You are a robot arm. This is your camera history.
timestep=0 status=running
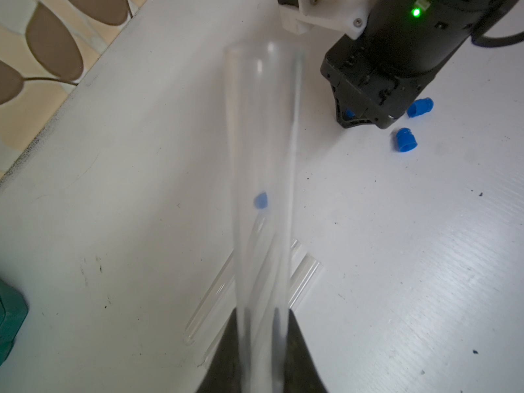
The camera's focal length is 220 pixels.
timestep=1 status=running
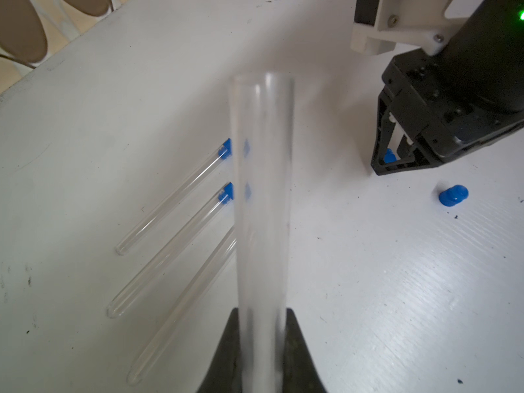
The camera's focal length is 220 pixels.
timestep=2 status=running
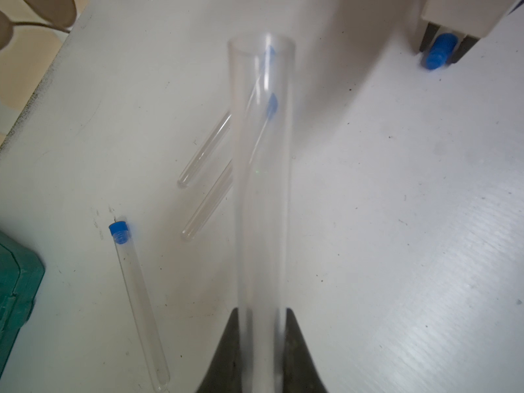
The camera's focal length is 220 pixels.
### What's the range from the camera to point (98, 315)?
About 239 mm

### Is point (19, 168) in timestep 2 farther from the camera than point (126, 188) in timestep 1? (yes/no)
Yes

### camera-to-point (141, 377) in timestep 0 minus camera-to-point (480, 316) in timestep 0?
About 53 mm

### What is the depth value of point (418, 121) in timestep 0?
About 235 mm

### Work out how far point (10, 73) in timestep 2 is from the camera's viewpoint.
About 337 mm

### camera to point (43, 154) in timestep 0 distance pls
About 362 mm

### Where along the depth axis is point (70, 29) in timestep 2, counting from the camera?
About 360 mm

